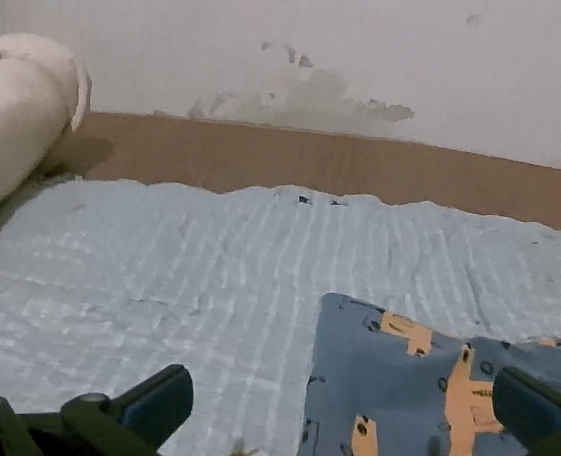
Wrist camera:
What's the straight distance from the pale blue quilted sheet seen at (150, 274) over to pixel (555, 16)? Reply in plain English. As the crow flies, the pale blue quilted sheet seen at (150, 274) to pixel (555, 16) is 138.6 cm.
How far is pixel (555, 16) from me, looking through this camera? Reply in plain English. Measured from the camera, pixel (555, 16) is 116.3 cm away.
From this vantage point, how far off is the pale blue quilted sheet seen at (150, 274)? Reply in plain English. The pale blue quilted sheet seen at (150, 274) sits 45.8 cm from the camera.
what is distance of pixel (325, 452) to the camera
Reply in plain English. The depth at pixel (325, 452) is 22.2 cm.
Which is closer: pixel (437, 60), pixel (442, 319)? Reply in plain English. Checking pixel (437, 60) against pixel (442, 319), the one with less depth is pixel (442, 319).
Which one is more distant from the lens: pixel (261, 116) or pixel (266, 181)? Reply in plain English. Of pixel (261, 116) and pixel (266, 181), the more remote from the camera is pixel (261, 116).
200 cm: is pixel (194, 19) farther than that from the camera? No.
